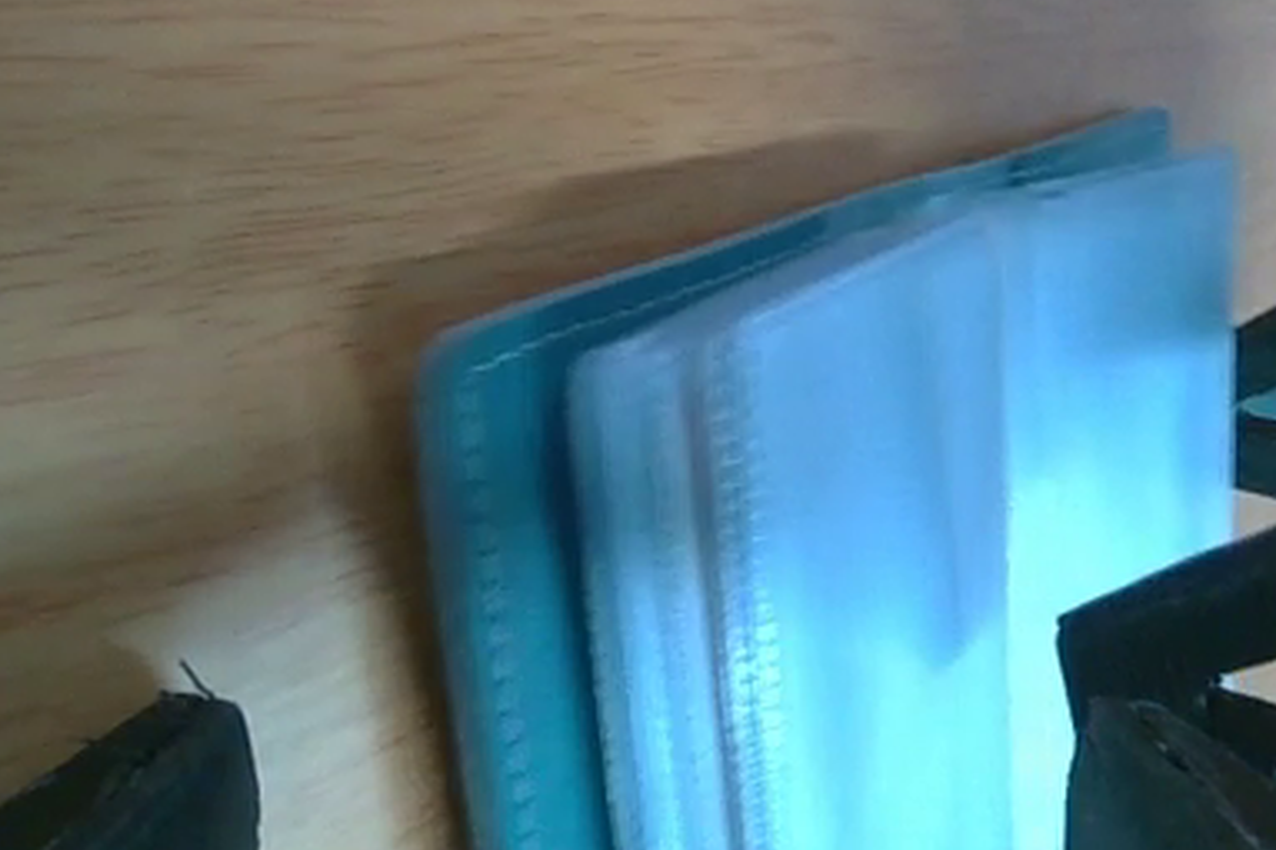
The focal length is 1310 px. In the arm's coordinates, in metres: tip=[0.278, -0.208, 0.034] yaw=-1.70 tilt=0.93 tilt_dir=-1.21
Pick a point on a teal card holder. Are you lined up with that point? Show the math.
Teal card holder: pixel (494, 401)
Spot straight below the gripper: (461, 698)
Offset right in the image ≈ 0.002 m
Offset up in the image ≈ 0.025 m
Image right, in the arm's axes = (cos(yaw), sin(yaw)) = (cos(-1.70), sin(-1.70)) = (-0.129, -0.992)
Image up, in the arm's axes = (-sin(yaw), cos(yaw)) = (0.992, -0.129)
Move = offset right × image right + offset up × image up = 0.002 × (-0.129, -0.992) + 0.025 × (0.992, -0.129) = (0.025, -0.005) m
Target = tip + move = (0.278, -0.208) + (0.025, -0.005) = (0.303, -0.213) m
Distance to move = √(0.025² + (-0.005)²) = 0.025 m
Lined up (within 0.02 m)? 0.025 ≥ 0.02, so no
